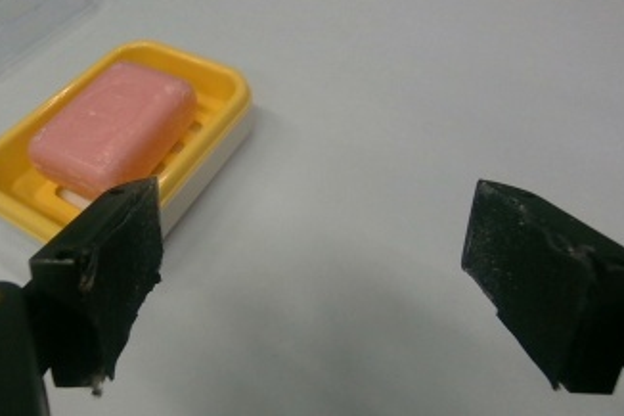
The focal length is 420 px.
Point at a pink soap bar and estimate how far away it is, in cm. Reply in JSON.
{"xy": [100, 144], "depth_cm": 19.1}
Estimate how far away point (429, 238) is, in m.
0.207
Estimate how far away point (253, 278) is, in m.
0.195
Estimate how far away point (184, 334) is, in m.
0.180
